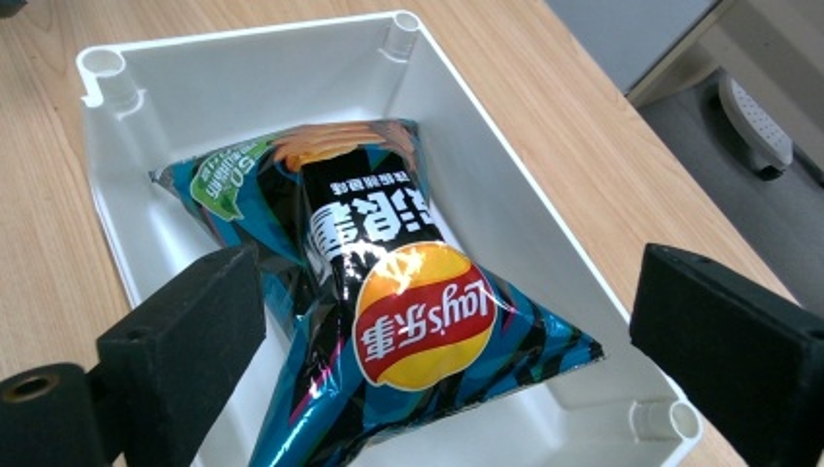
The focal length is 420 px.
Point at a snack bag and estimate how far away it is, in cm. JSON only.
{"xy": [422, 337], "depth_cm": 15.5}
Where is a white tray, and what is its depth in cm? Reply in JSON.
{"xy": [187, 94], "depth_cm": 23.4}
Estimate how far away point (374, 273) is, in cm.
15.3
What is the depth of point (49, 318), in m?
0.210
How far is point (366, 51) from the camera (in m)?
0.281
